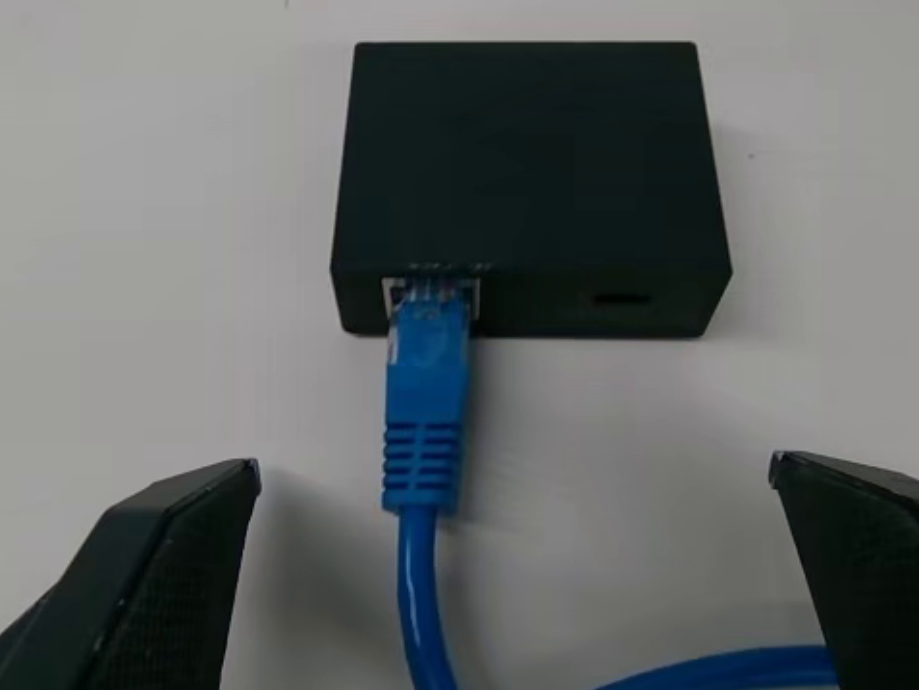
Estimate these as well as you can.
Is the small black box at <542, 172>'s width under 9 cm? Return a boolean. true
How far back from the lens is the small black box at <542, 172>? around 11.3 cm
